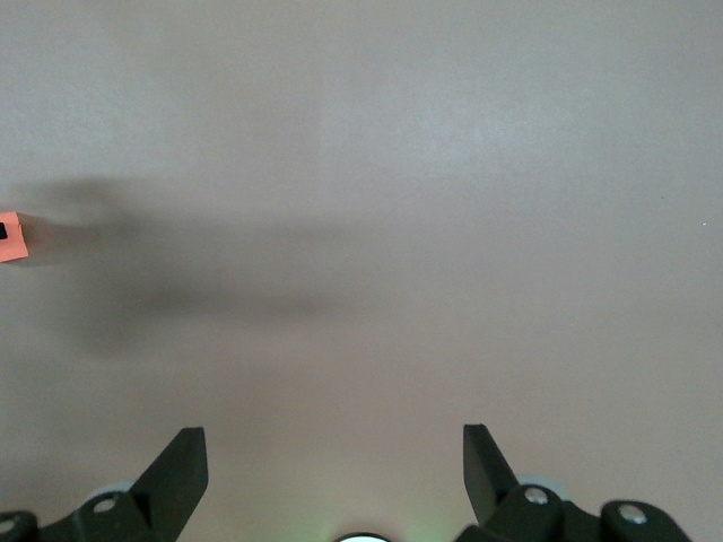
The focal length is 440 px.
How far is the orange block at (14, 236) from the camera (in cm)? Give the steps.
Real size ≈ 6.4 cm
Edge pixels: (14, 212), (14, 259)
Size in pixels = 259 − 212 = 47 px
Distance = focal length × real size / size in pixels = 440 × 6.4 / 47 = 59.9 cm
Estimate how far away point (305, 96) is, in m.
0.547
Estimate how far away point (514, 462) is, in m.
0.653
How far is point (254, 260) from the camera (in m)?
0.601
